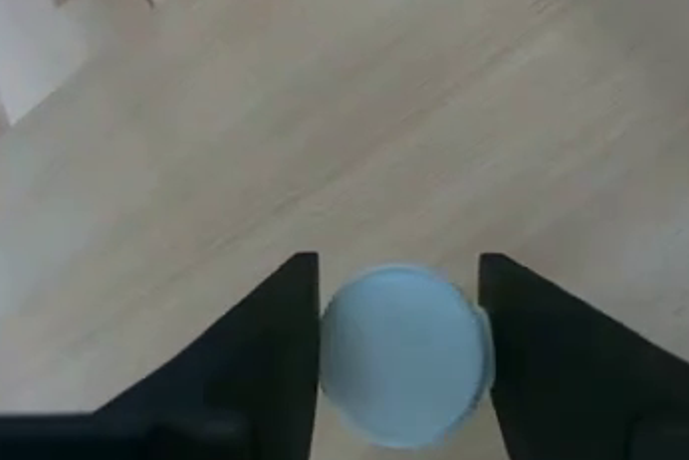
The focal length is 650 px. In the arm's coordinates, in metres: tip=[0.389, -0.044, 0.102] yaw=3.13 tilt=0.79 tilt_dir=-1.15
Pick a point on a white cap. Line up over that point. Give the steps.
White cap: pixel (395, 357)
Where the gripper would land: (401, 281)
Error right in the image ~ 0.003 m
Error up in the image ~ -0.013 m
Image right, in the arm's axes = (cos(yaw), sin(yaw)) = (cos(3.13), sin(3.13)) = (-1.000, 0.012)
Image up, in the arm's axes = (-sin(yaw), cos(yaw)) = (-0.012, -1.000)
Move = error right * image right + error up * image up = 0.003 * (-1.000, 0.012) + (-0.013) * (-0.012, -1.000) = (-0.003, 0.013) m
Goal = tip + move = (0.389, -0.044) + (-0.003, 0.013) = (0.386, -0.031) m
Distance to move = sqrt((-0.003)**2 + 0.013**2) = 0.013 m
Lined up before the move (within 0.02 m)? 0.013 < 0.02, so yes
